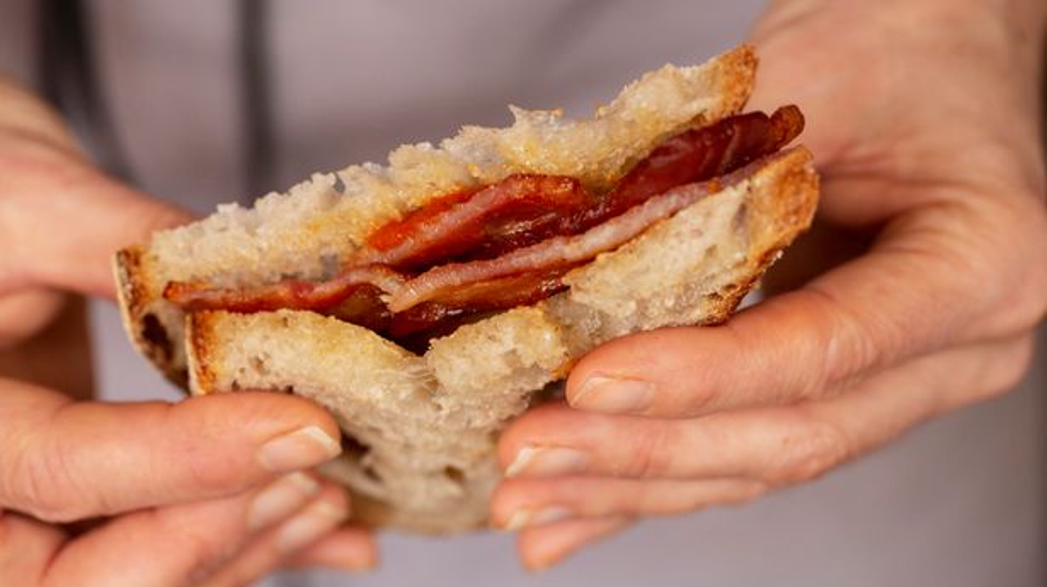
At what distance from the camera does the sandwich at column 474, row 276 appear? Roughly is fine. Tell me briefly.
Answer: The sandwich at column 474, row 276 is at a depth of 27 cm.
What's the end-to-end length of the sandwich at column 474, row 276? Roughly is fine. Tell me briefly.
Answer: The maximum extent of the sandwich at column 474, row 276 is roughly 12 cm.
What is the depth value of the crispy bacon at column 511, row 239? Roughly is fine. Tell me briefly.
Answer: The distance between the lens and the crispy bacon at column 511, row 239 is 28 cm.
